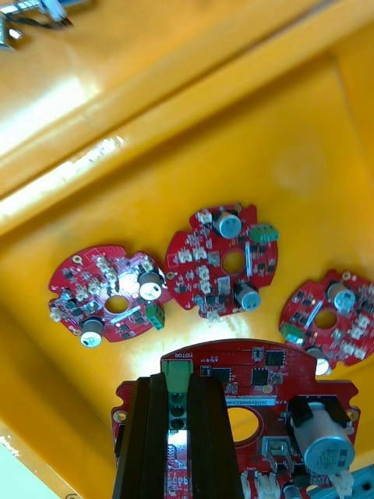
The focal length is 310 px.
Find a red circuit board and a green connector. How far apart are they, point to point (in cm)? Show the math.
Red circuit board: at (354, 337), depth ≈ 25.4 cm
Green connector: at (260, 232), depth ≈ 22.0 cm
Difference across the image ≈ 12.3 cm
Depth difference = 25.4 - 22.0 = 3.4 cm
Distance = √(difference across the image² + depth difference²) = √(12.3² + 3.4²) = 12.8 cm
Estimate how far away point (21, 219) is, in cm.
15.9
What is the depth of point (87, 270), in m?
0.223
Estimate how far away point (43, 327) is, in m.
0.251
